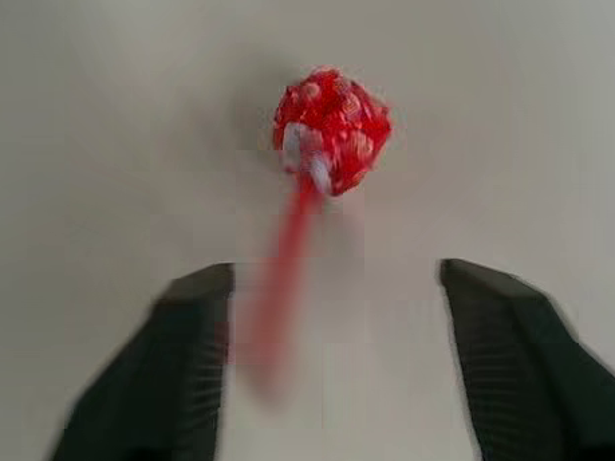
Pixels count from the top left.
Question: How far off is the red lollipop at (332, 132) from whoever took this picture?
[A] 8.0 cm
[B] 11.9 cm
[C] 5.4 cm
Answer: B

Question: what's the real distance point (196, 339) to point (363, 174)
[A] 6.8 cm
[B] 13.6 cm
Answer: A

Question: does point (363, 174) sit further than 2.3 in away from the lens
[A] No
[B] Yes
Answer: B

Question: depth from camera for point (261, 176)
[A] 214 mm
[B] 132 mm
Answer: B

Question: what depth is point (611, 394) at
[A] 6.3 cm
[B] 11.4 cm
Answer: A

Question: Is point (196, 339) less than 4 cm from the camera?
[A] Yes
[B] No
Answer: B

